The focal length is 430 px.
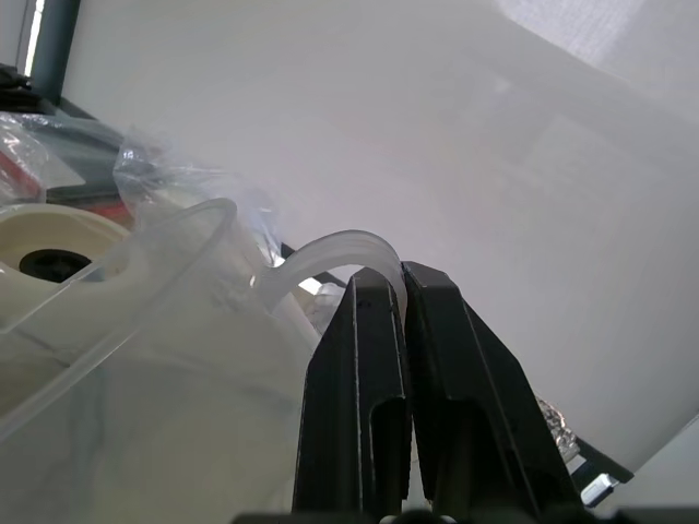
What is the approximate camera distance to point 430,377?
0.064 m

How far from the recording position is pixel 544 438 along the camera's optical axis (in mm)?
60

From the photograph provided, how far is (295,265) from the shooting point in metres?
0.104

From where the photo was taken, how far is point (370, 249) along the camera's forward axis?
3.63 inches

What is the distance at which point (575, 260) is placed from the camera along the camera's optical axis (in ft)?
1.910

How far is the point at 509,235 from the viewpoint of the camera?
1.989ft

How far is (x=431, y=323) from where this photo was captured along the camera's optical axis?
71mm

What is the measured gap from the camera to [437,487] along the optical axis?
0.215ft

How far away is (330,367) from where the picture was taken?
0.217 ft

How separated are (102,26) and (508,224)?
79.5 cm

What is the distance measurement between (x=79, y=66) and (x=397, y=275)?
982 mm

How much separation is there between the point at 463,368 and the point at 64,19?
107.8cm

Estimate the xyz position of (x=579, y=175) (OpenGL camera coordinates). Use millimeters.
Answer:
(306, 112, -558)

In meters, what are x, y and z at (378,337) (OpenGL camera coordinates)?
(0.005, -0.012, -0.068)

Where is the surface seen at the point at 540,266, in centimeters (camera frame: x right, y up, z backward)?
(27.3, -0.8, -60.1)

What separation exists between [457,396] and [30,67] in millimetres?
1164
